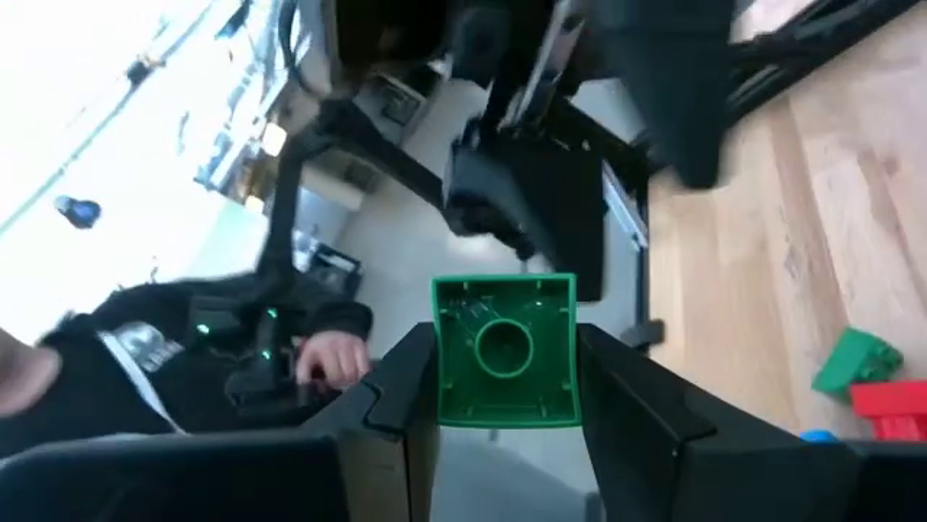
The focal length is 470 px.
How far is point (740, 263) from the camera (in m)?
0.44
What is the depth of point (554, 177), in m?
0.17
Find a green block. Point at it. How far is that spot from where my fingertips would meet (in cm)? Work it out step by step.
Where the fingertips would meet: at (511, 344), depth: about 10.9 cm
Green block: at (504, 353), depth: about 10.2 cm
Ahead = object depth - fingertip depth = 10.2 - 10.9 = -0.7 cm
Right of the fingertips: about -0.2 cm
Down from the fingertips: about 0.1 cm
Straight-line distance = sqrt(ahead^2 + right^2 + down^2) = sqrt((-0.7)^2 + (-0.2)^2 + 0.1^2) = 0.7 cm
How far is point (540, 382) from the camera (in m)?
0.10
